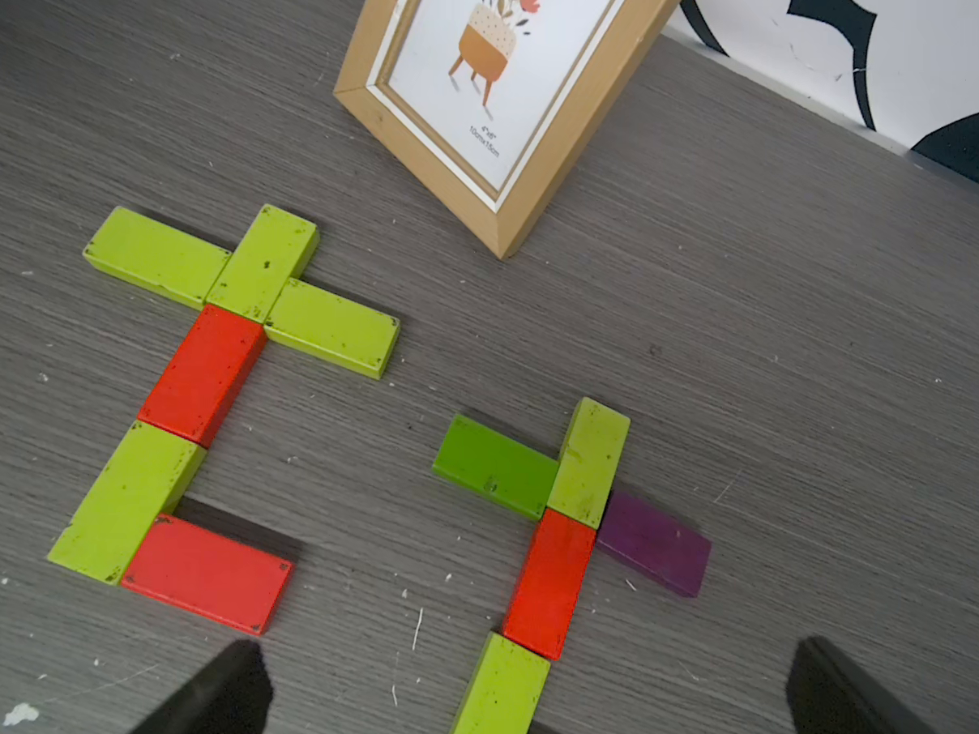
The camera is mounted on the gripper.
Query: Would a 7 centimeters slot accommodate the purple block at pixel column 645, row 537 widthwise?
Result: yes
Query: Any idea how far the purple block at pixel column 645, row 537 is from the red block at pixel column 197, row 570? Roughly is fine.
Result: 20 centimeters
Query: Depth comparison between the purple block at pixel column 645, row 537 and the red block at pixel column 197, row 570: which is farther?
Result: the purple block
